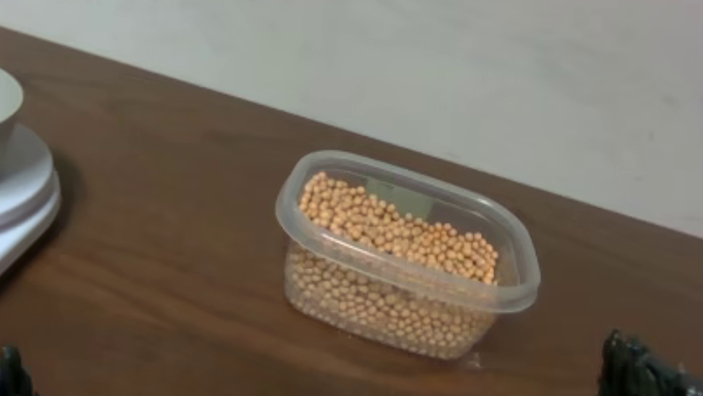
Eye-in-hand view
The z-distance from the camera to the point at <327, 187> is 0.369 metres.
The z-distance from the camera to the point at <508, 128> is 0.610 metres.
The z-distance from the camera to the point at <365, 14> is 0.561 metres.
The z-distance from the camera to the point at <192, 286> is 0.342 metres.
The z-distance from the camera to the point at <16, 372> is 0.088 metres.
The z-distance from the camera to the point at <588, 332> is 0.427 metres.
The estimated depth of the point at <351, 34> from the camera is 0.571 metres.
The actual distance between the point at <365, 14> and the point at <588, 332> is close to 0.348 metres.
